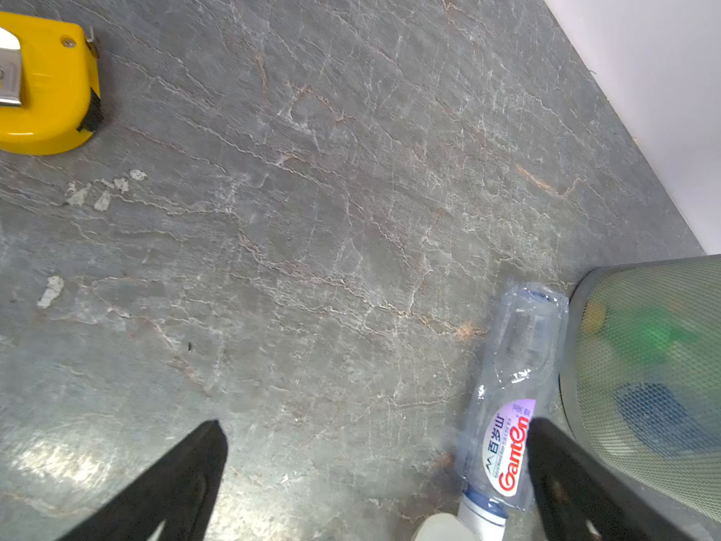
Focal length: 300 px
camera-to-spot at (x=604, y=471) distance = 7.0 centimeters
foreground pick, the spot at (x=450, y=240) vs the spot at (x=523, y=70) = the spot at (x=450, y=240)
sensor-to-spot at (x=633, y=456) distance = 26.5 centimeters
the spot at (x=212, y=177) depth value = 18.8 centimeters
